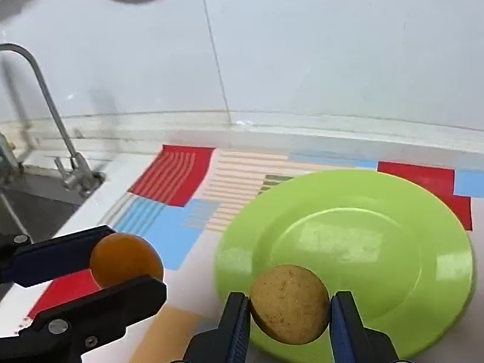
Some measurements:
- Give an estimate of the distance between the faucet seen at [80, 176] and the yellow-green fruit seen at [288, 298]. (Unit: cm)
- 46.2 cm
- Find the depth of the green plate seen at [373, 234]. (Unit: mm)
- 321 mm
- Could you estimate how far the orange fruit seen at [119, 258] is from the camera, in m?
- 0.133 m
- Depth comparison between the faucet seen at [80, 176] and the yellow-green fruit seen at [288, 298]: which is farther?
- the faucet
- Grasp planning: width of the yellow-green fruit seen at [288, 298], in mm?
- 25 mm
